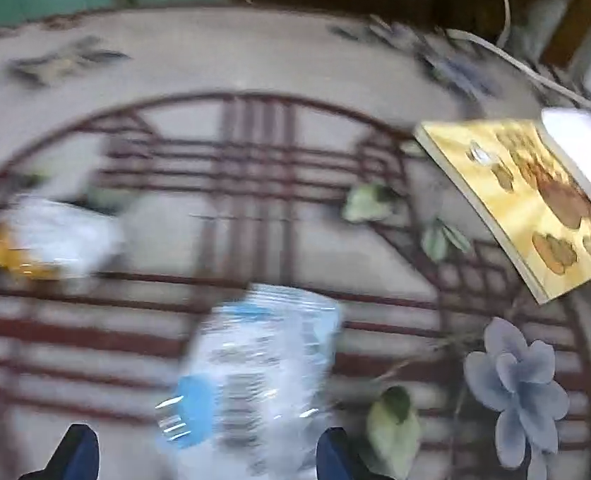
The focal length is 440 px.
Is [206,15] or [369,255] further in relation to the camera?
[206,15]

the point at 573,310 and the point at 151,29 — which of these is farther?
the point at 151,29

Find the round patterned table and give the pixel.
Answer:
(229,162)

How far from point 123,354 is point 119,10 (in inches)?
17.29

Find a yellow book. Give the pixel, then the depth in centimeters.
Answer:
(529, 201), 28.4 centimeters

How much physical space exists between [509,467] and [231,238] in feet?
0.62

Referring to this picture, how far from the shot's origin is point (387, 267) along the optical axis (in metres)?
0.24

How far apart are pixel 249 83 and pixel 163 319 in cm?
21.9

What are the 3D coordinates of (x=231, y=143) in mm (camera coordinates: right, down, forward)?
(-41, -66, 288)

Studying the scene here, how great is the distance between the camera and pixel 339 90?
0.35 metres

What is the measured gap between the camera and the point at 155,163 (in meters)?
0.27

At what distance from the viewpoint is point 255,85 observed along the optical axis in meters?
0.34

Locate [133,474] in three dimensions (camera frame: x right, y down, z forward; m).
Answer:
(-0.065, 0.097, 0.152)

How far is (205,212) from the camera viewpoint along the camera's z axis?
0.25m

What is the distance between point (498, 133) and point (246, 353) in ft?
0.95

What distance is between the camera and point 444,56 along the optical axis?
1.417 ft

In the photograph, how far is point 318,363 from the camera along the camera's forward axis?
0.17 metres

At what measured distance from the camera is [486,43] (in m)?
0.47

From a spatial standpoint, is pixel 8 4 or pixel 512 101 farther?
pixel 8 4
